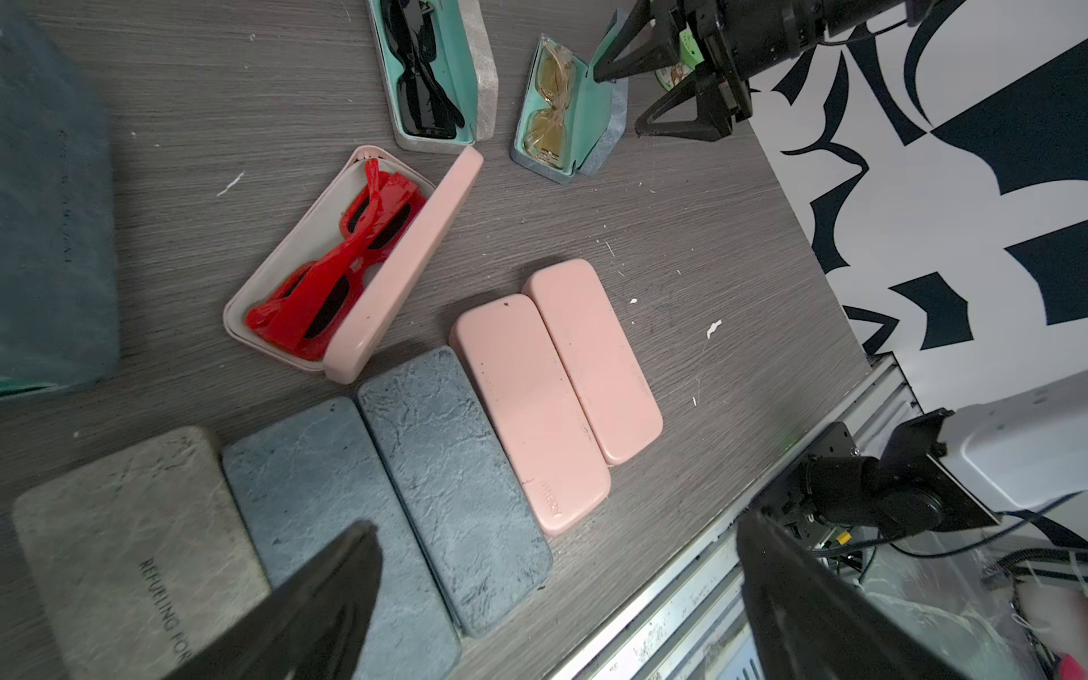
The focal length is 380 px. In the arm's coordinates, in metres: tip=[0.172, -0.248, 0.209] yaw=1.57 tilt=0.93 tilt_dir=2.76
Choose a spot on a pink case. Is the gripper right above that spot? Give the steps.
Pink case: at (500, 341)
Going straight down, the gripper lands at: (435, 510)
Offset right in the image ≈ 0.036 m
Offset up in the image ≈ 0.107 m
Image right, in the arm's axes = (cos(yaw), sin(yaw)) = (cos(1.57), sin(1.57)) = (0.001, 1.000)
Image up, in the arm's axes = (-sin(yaw), cos(yaw)) = (-1.000, 0.001)
Move = offset right · image right + offset up · image up = 0.036 · (0.001, 1.000) + 0.107 · (-1.000, 0.001) = (-0.107, 0.036) m
Target = tip + move = (0.172, -0.248) + (-0.107, 0.036) = (0.065, -0.212) m
Distance to move = √((-0.107)² + 0.036²) = 0.113 m
Lined up (within 0.02 m)? 0.113 ≥ 0.02, so no
